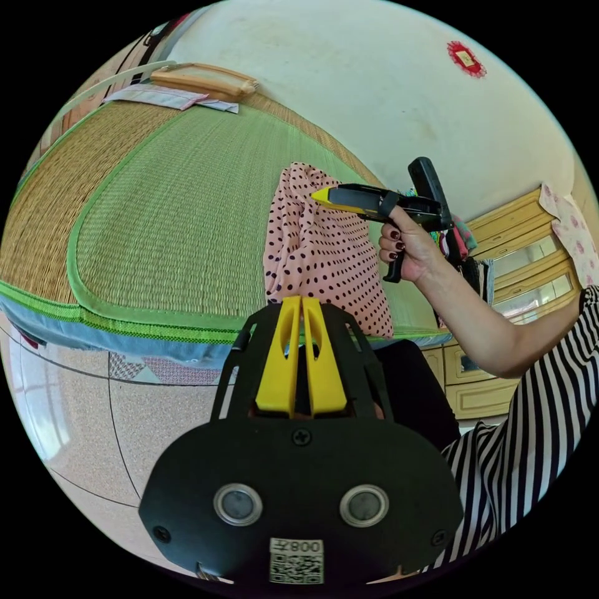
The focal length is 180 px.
**Question:** Ranking point x=185, y=194 and point x=412, y=297 by distance from the camera, which comes out farther?
**Answer:** point x=412, y=297

**Question:** Give an estimate of the distance between point x=332, y=282 and point x=185, y=194. In inches, please. Number only.
**Answer:** 11.8

**Question:** How far apart, point to point, are point x=313, y=172 and point x=412, y=297 in inches? Number only.
**Answer:** 25.7

**Question:** Point x=186, y=425 vs point x=313, y=172: how much deeper into the scene is the first in inches? Number only.
**Answer:** 8.6

